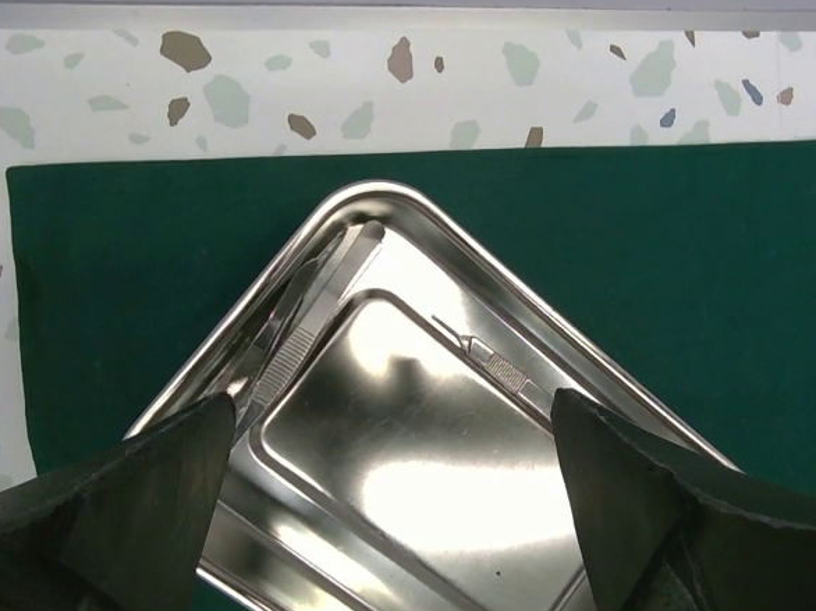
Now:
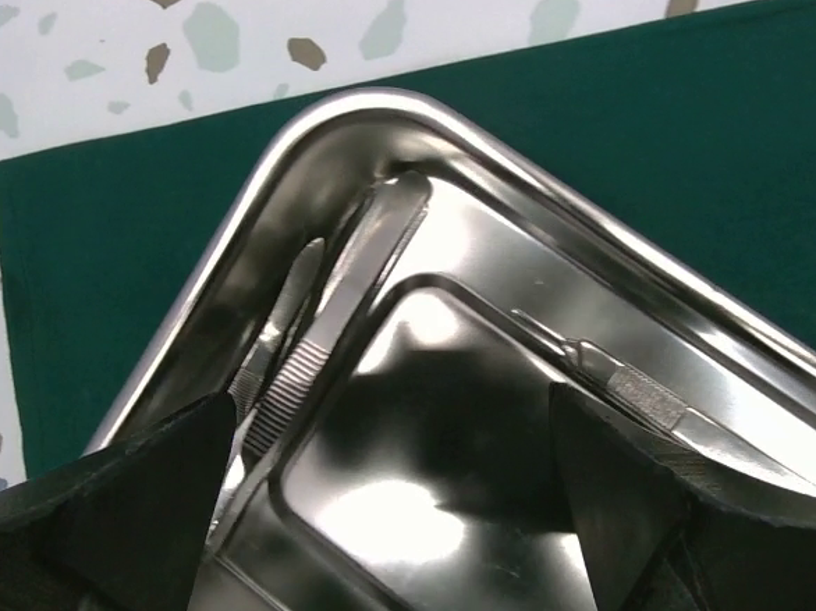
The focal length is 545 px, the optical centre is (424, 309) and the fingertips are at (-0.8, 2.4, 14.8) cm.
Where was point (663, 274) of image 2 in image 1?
[527, 302]
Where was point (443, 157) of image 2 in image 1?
[400, 217]
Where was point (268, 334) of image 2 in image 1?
[272, 321]
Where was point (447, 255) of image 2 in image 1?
[390, 279]
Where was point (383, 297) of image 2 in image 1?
[347, 301]
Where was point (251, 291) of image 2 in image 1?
[273, 294]
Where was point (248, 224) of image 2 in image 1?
[295, 252]
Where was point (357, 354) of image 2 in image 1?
[328, 338]
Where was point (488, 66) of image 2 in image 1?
[426, 158]
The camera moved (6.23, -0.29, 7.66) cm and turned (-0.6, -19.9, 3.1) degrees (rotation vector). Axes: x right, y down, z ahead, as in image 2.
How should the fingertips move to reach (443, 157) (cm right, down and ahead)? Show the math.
Same point in image 1: (400, 217)
Lens distortion: small
With the camera's turn undone = (400, 217) rotated by (0.6, 19.9, -3.1) degrees = (589, 203)
Parallax in x = 589 - 443 = 146 px
Pixels from centre = 589 - 424 = 165 px
Depth = (focal length * move right - pixels from centre * move ahead) / parallax = (545 * 6.23 - 165 * 7.66) / 146 = (3395.35 - 1263.9) / 146 = 2131.45 / 146 = 14.6 cm
Right of the camera = (x - centre x) * depth / focal length = (443 - 424) * 14.6 / 545 = 0.5 cm
Down from the camera = (y - centre y) * depth / focal length = (157 - 309) * 14.6 / 545 = -4.1 cm
Offset = (right, down, depth) - fingertips = (0.5, -4.1, 14.6) - (-0.8, 2.4, 14.8) = (1.3, -6.5, -0.2) cm
If I closed now, would that point be between the fingertips? no
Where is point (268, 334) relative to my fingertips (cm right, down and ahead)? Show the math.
Same point in image 1: (272, 321)
Lens distortion: small
With the camera's turn undone = (272, 321) rotated by (0.6, 19.9, -3.1) degrees = (466, 318)
Parallax in x = 466 - 268 = 198 px
Pixels from centre = 466 - 424 = 42 px
Depth = (focal length * move right - pixels from centre * move ahead) / parallax = (545 * 6.23 - 42 * 7.66) / 198 = (3395.35 - 321.72) / 198 = 3073.63 / 198 = 15.5 cm
Right of the camera = (x - centre x) * depth / focal length = (268 - 424) * 15.5 / 545 = -4.4 cm
Down from the camera = (y - centre y) * depth / focal length = (334 - 309) * 15.5 / 545 = 0.7 cm
Offset = (right, down, depth) - fingertips = (-4.4, 0.7, 15.5) - (-0.8, 2.4, 14.8) = (-3.6, -1.7, 0.7) cm
If I closed now, would that point be between the fingertips? no
